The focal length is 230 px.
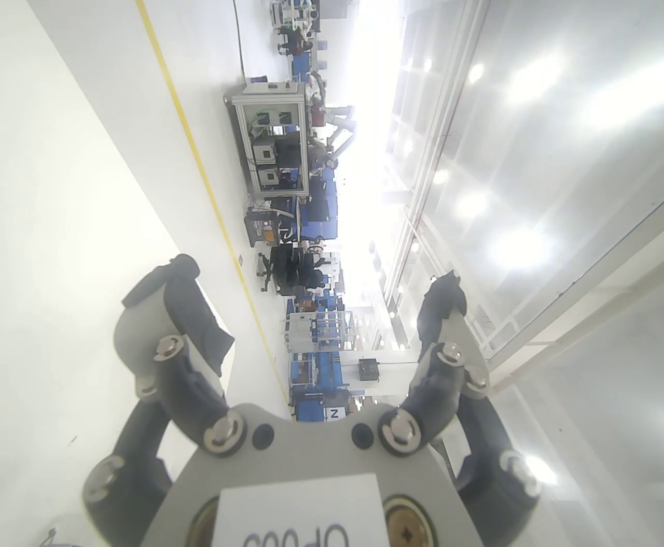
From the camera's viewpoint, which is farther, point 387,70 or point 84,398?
point 387,70

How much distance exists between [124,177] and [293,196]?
3050 mm

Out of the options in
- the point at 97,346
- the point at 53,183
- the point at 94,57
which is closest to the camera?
the point at 53,183

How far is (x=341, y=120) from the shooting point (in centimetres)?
329.7

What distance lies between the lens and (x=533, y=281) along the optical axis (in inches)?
148.09

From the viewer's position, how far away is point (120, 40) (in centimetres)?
128.7

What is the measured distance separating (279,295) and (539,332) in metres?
4.679

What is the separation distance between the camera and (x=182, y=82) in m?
1.837

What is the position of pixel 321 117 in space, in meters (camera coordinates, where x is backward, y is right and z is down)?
(-3.169, 0.034, -2.112)

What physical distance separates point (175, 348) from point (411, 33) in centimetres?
809.1

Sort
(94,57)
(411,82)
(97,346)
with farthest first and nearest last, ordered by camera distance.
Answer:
(411,82) > (94,57) > (97,346)

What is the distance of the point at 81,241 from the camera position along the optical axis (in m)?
0.337

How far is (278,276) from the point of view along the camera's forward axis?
4234 millimetres

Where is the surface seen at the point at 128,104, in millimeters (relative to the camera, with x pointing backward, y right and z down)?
(-1339, -1103, -968)

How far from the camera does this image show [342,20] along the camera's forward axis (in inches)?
202.57

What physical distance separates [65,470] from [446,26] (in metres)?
7.350

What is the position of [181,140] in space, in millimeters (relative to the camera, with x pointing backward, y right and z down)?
(-1821, -1084, -1034)

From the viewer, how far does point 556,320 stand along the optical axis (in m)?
3.417

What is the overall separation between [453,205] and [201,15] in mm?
5224

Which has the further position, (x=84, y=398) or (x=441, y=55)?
(x=441, y=55)

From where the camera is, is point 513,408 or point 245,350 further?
point 513,408

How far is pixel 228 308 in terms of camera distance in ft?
8.398

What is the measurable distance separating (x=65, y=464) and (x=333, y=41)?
7.583 m
